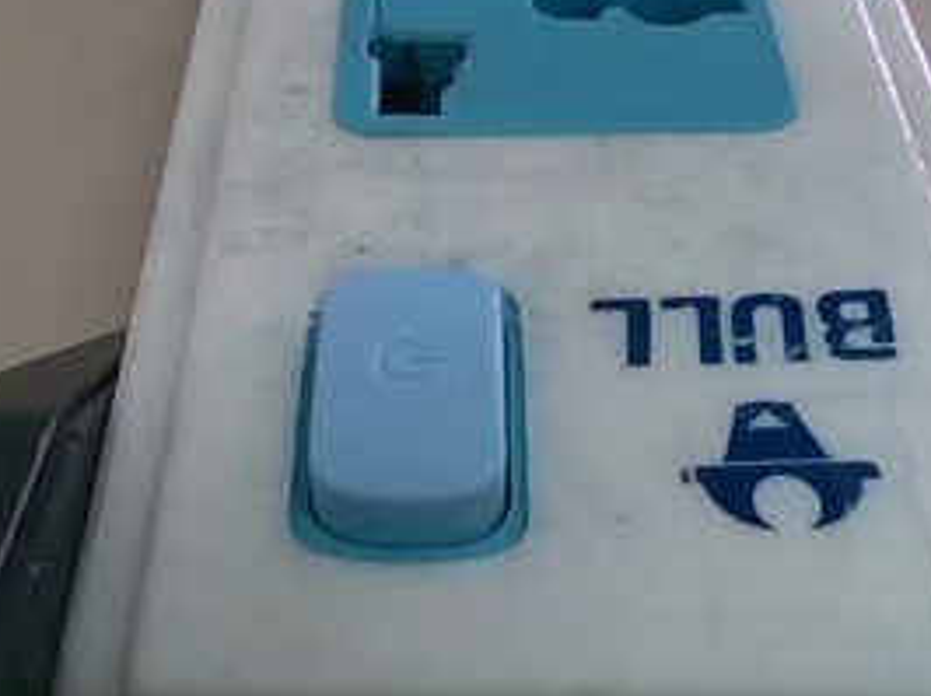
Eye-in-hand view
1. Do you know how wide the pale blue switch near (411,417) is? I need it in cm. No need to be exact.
1
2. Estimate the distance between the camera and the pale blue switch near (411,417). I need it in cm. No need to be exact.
7
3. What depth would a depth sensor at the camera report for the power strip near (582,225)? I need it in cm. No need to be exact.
9
